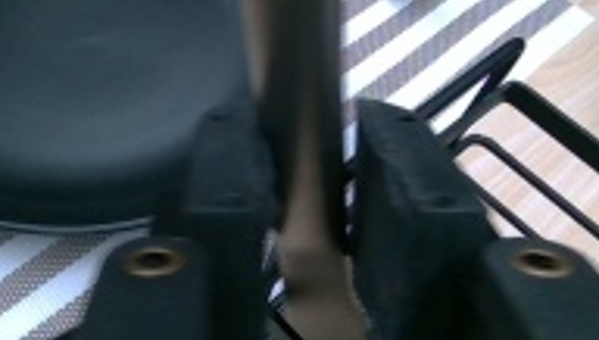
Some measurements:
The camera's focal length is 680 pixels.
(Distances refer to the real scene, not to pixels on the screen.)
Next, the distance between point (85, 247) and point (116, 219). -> ~1.1 inches
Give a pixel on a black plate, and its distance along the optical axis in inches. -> (14, 45), 11.3 inches
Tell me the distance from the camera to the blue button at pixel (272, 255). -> can't see any blue button
